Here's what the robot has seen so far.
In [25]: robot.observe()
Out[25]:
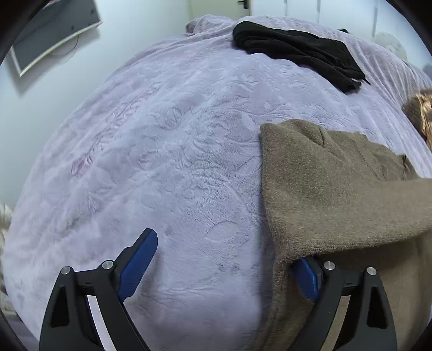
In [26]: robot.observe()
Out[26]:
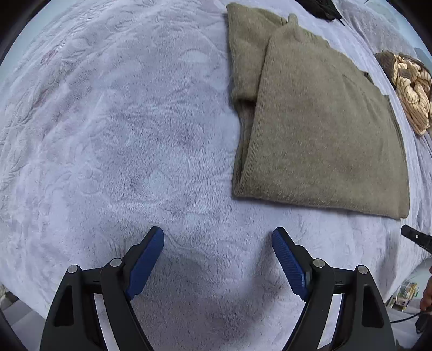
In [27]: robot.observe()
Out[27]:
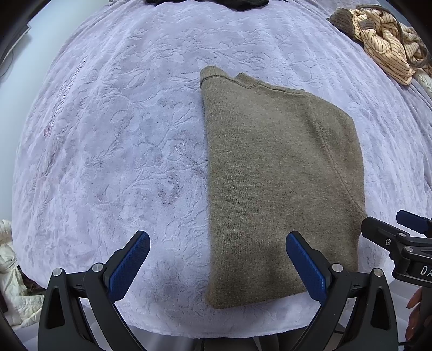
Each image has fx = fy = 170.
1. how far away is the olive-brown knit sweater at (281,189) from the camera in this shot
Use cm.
16.6 cm
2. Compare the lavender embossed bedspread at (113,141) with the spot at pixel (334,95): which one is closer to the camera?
the lavender embossed bedspread at (113,141)
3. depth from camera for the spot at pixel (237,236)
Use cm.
15.4 cm
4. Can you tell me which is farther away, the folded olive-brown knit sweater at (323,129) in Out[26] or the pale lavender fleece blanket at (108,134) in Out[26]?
the folded olive-brown knit sweater
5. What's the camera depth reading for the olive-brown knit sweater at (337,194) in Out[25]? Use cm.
12.0 cm
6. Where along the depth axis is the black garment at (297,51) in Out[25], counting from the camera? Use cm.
31.4 cm
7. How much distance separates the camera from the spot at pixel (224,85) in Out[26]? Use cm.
12.2 cm
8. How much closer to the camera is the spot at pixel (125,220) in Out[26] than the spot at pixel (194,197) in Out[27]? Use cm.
9.6 cm
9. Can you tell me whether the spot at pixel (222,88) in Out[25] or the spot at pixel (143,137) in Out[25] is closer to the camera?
the spot at pixel (143,137) in Out[25]
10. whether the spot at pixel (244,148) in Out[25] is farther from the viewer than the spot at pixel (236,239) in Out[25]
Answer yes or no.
yes
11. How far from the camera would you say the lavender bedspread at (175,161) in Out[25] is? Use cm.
16.7 cm
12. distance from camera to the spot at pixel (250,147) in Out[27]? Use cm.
16.8 cm
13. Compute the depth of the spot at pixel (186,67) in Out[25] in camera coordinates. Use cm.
29.7 cm
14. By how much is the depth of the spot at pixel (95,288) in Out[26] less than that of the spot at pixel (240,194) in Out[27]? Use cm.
10.9 cm
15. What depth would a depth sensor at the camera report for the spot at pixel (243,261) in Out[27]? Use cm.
15.3 cm
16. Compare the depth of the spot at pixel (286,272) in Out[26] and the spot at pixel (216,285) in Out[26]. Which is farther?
the spot at pixel (216,285) in Out[26]
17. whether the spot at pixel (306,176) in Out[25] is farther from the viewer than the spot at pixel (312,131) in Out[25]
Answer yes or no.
no
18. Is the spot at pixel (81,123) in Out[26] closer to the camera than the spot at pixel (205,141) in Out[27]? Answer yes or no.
yes
